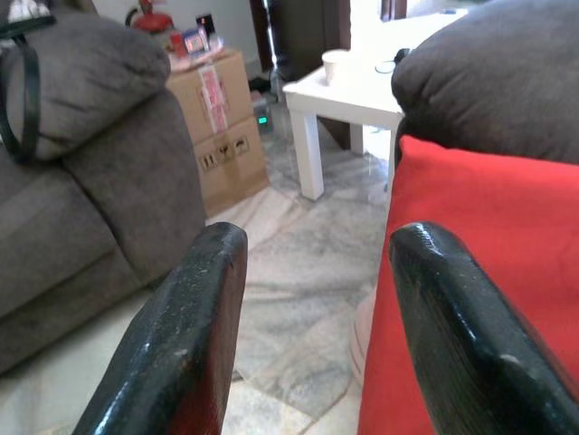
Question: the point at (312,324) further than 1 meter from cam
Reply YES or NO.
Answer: NO.

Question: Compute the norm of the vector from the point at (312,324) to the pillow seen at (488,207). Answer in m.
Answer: Approximately 0.562 meters.

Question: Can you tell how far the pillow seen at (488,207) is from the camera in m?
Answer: Approximately 0.300 meters.

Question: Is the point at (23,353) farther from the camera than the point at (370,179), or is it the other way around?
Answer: The point at (370,179).

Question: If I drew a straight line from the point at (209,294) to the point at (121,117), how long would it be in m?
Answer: Approximately 0.658 meters.

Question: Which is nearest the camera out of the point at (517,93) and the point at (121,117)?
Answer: The point at (517,93).

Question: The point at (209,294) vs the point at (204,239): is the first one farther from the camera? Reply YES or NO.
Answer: NO.

